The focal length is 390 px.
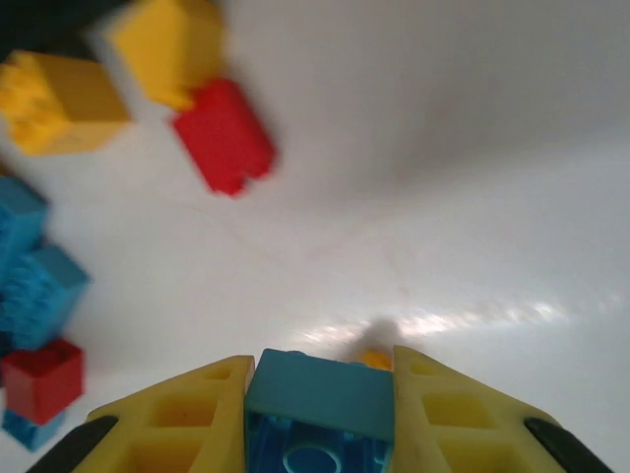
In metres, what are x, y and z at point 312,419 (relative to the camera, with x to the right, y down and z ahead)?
(0.000, 0.033, 0.069)

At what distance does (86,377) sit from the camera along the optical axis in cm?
26.1

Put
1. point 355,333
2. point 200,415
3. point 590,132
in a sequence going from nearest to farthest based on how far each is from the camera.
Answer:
point 200,415 < point 590,132 < point 355,333

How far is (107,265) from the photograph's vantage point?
8.83 inches

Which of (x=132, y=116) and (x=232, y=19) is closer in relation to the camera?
(x=232, y=19)

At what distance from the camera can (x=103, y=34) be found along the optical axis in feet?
0.593

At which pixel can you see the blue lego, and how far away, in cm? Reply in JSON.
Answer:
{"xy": [317, 406], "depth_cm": 7.1}

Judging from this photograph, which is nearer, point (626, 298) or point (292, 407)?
point (292, 407)

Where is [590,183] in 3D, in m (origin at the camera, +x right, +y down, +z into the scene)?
(0.098, -0.019, 0.136)

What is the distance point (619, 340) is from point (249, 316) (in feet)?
0.526

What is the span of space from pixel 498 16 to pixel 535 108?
0.034m

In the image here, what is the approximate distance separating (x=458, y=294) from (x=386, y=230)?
40mm

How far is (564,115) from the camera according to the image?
133mm

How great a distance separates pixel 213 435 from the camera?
0.193 ft

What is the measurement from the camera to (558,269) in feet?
0.482

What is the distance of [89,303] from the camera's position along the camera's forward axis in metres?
0.238

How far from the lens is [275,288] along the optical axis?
0.191 m

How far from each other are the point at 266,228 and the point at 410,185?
69 millimetres
